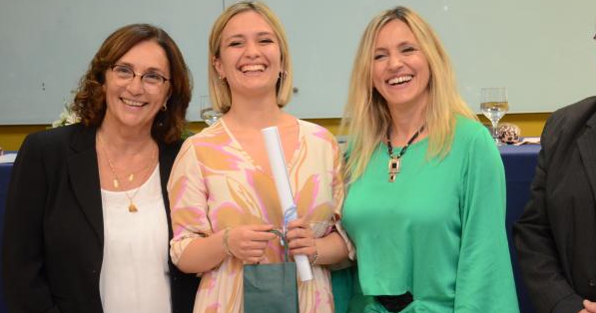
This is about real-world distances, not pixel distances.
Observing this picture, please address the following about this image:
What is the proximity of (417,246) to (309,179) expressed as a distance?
36cm

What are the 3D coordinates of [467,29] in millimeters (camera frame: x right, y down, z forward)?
(1232, -925, 5227)

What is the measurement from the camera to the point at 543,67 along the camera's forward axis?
518 cm

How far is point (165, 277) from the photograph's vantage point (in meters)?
2.01

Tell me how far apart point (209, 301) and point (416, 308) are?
554mm

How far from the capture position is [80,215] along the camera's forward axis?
1984 mm

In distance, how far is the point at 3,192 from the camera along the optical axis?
2.62 meters

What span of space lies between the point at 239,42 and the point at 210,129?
0.83ft

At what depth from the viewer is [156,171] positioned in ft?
6.87

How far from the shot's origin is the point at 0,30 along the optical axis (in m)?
5.71

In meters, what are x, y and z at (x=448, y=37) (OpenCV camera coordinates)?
(1.10, -0.87, 5.25)

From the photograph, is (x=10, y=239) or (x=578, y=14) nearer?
(x=10, y=239)

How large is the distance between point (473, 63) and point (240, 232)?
12.5 ft

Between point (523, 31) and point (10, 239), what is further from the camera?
point (523, 31)

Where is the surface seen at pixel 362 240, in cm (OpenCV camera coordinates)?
(17, 22, 191)

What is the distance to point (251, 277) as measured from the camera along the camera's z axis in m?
1.84

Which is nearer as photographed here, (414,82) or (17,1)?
(414,82)

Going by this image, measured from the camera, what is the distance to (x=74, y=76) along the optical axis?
18.6 feet

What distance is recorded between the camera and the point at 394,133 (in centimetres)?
205

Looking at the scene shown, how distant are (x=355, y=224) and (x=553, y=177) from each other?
533mm

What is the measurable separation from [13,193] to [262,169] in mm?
668
